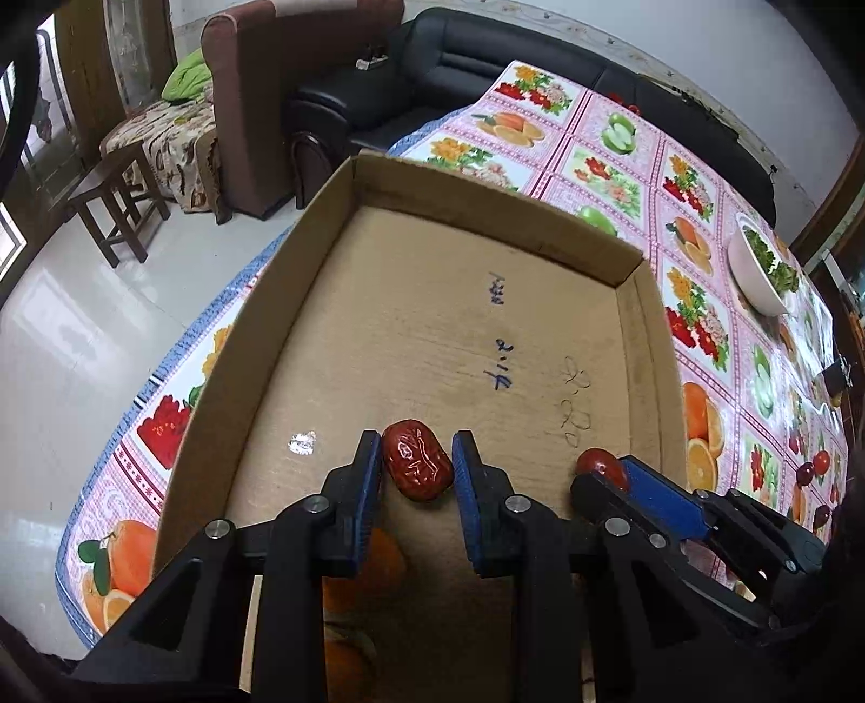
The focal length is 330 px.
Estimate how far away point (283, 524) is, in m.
0.071
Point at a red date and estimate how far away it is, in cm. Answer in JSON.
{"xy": [417, 468], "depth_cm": 11.0}
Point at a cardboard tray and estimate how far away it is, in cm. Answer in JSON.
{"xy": [486, 303], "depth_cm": 17.8}
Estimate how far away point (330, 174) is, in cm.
108.9
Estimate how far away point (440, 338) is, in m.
0.164
